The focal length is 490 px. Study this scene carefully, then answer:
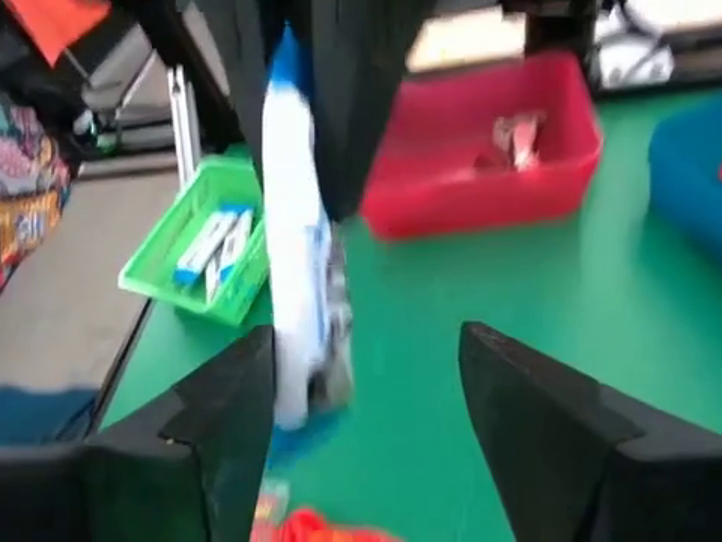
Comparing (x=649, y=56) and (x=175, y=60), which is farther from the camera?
(x=175, y=60)

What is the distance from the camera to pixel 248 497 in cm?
8.0

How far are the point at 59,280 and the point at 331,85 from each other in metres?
2.120

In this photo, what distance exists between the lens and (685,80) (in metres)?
0.433

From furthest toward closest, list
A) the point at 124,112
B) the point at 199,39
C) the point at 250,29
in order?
the point at 124,112, the point at 199,39, the point at 250,29

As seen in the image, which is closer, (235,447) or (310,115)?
(235,447)

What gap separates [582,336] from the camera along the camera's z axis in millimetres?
336

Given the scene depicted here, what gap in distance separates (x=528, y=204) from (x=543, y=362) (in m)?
0.320

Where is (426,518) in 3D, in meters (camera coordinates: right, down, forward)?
(0.038, 0.148, 0.294)

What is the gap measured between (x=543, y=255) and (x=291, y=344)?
0.312m

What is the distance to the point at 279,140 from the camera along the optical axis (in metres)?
0.107

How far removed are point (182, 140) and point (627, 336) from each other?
456 millimetres

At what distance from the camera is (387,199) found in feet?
1.251

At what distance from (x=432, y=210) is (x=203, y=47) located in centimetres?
30.1

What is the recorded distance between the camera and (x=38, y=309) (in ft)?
5.839

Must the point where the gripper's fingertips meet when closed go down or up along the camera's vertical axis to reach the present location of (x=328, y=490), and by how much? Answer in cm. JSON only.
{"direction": "down", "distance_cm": 12.5}

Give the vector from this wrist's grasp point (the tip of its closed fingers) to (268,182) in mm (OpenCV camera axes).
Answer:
(-22, -38, -1)

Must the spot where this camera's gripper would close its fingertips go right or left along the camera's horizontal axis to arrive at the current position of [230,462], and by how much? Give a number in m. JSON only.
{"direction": "left", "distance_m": 0.020}

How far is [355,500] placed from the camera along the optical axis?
309 mm

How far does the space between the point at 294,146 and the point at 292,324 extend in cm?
4.0

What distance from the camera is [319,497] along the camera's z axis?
31.5 cm

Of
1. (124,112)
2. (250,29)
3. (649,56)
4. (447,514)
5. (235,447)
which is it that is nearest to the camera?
(235,447)

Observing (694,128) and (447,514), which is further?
(694,128)

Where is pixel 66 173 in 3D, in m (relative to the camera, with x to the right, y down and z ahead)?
(-1.457, -0.481, 2.281)

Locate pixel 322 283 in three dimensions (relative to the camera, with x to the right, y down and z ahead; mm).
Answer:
(-10, 3, 118)

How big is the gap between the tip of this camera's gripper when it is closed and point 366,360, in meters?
0.260

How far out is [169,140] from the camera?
0.593 metres
